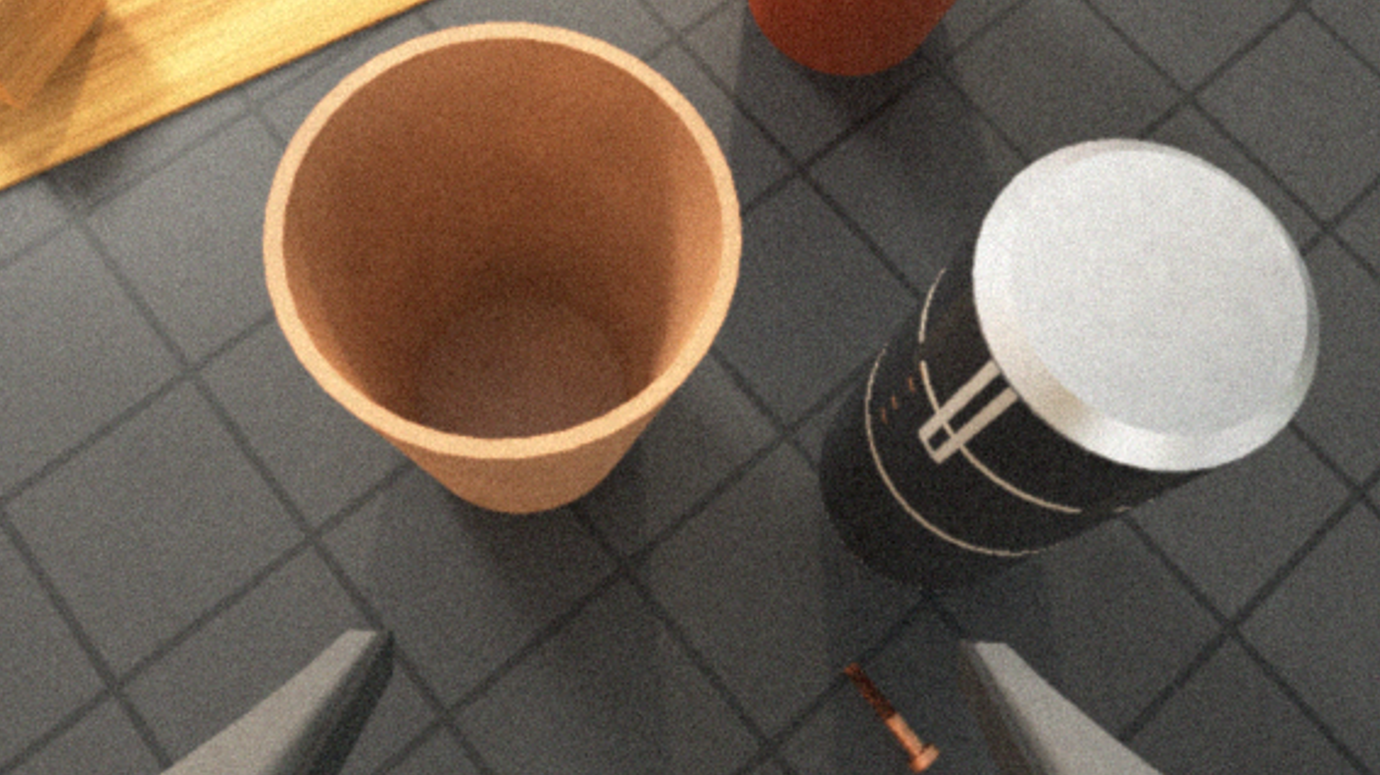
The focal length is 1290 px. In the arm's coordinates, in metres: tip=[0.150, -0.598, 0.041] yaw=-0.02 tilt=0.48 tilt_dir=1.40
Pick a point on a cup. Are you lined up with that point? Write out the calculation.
Cup: at (503, 254)
Spot straight below the gripper: (623, 712)
Offset right in the image ≈ -0.032 m
Offset up in the image ≈ 0.098 m
Image right, in the arm's axes = (cos(yaw), sin(yaw)) = (cos(-0.02), sin(-0.02)) = (1.000, -0.020)
Image up, in the arm's axes = (-sin(yaw), cos(yaw)) = (0.020, 1.000)
Move = offset right × image right + offset up × image up = -0.032 × (1.000, -0.020) + 0.098 × (0.020, 1.000) = (-0.030, 0.099) m
New position = tip + move = (0.150, -0.598) + (-0.030, 0.099) = (0.120, -0.499) m
Length of the move = √((-0.030)² + 0.099²) = 0.103 m
Lined up (within 0.02 m)? 0.103 ≥ 0.02, so no
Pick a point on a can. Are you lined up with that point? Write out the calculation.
Can: at (1071, 366)
Spot straight below the gripper: (623, 712)
Offset right in the image ≈ 0.057 m
Offset up in the image ≈ 0.042 m
Image right, in the arm's axes = (cos(yaw), sin(yaw)) = (cos(-0.02), sin(-0.02)) = (1.000, -0.020)
Image up, in the arm's axes = (-sin(yaw), cos(yaw)) = (0.020, 1.000)
Move = offset right × image right + offset up × image up = 0.057 × (1.000, -0.020) + 0.042 × (0.020, 1.000) = (0.058, 0.041) m
New position = tip + move = (0.150, -0.598) + (0.058, 0.041) = (0.208, -0.557) m
Length of the move = √(0.058² + 0.041²) = 0.071 m
Lined up (within 0.02 m)? 0.071 ≥ 0.02, so no
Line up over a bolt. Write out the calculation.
Bolt: at (893, 720)
Spot straight below the gripper: (623, 712)
Offset right in the image ≈ 0.060 m
Offset up in the image ≈ 0.000 m
Image right, in the arm's axes = (cos(yaw), sin(yaw)) = (cos(-0.02), sin(-0.02)) = (1.000, -0.020)
Image up, in the arm's axes = (-sin(yaw), cos(yaw)) = (0.020, 1.000)
Move = offset right × image right + offset up × image up = 0.060 × (1.000, -0.020) + 0.000 × (0.020, 1.000) = (0.060, -0.001) m
New position = tip + move = (0.150, -0.598) + (0.060, -0.001) = (0.210, -0.599) m
Length of the move = √(0.060² + (-0.001)²) = 0.060 m
Lined up before moving (within 0.02 m)? 0.060 ≥ 0.02, so no
